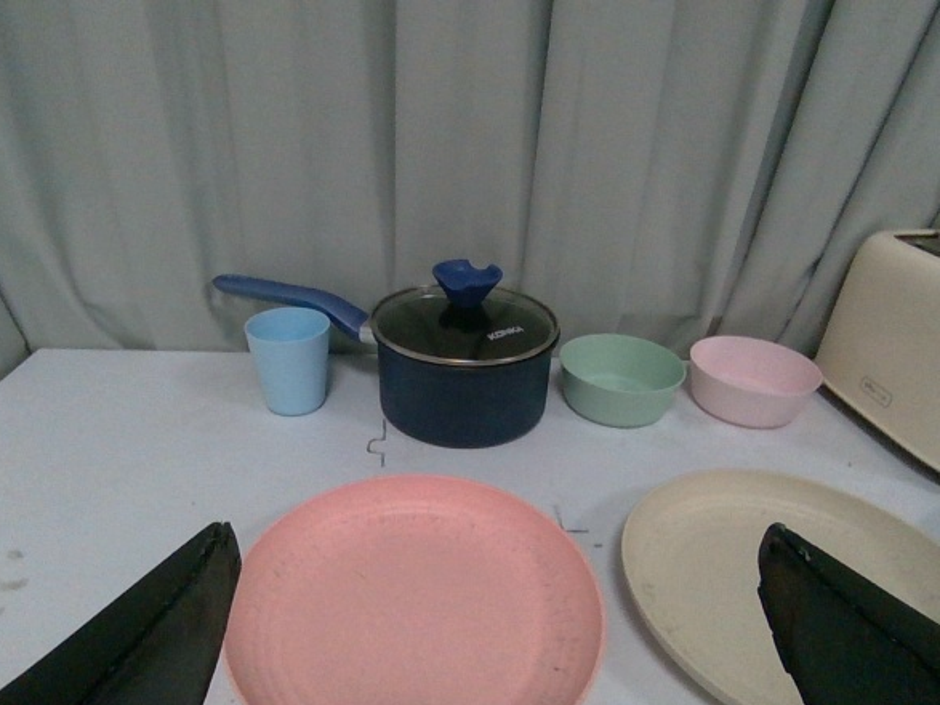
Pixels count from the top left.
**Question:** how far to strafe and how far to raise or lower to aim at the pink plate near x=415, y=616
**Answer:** 1 inch to the left, then 10 inches down

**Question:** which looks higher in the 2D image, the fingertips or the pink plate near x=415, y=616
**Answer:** the fingertips

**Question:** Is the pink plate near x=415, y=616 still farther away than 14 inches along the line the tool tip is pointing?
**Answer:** no

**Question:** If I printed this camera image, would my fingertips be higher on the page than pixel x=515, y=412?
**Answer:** no

